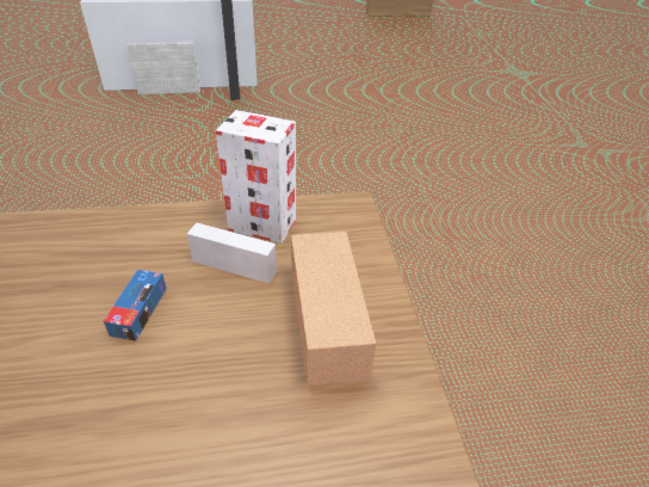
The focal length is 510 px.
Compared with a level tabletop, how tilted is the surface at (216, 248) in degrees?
89
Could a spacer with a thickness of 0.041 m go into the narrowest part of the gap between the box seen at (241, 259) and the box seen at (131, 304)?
yes
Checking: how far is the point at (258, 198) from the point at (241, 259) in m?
0.107
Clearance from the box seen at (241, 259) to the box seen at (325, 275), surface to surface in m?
0.024
